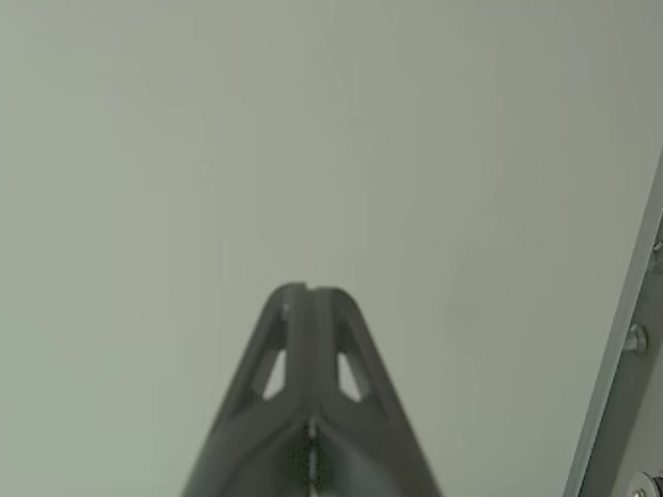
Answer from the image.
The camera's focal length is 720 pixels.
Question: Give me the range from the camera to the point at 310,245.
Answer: 27.7 in.

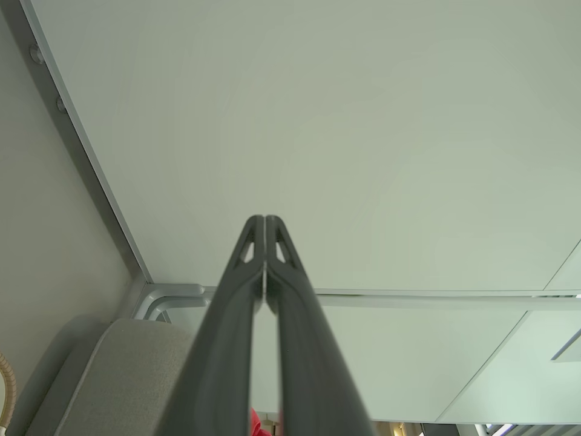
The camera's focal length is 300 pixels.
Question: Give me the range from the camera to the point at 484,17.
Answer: 17.3 in.

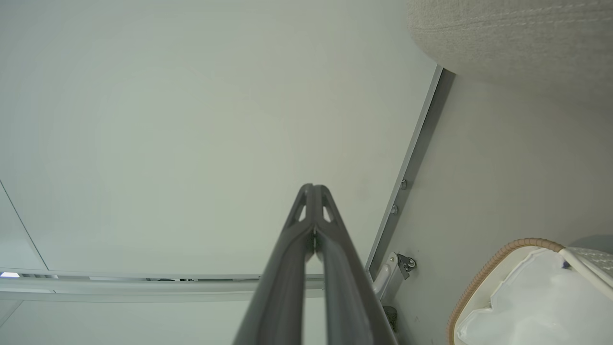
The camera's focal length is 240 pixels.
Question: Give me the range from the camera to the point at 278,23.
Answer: 20.5 in.

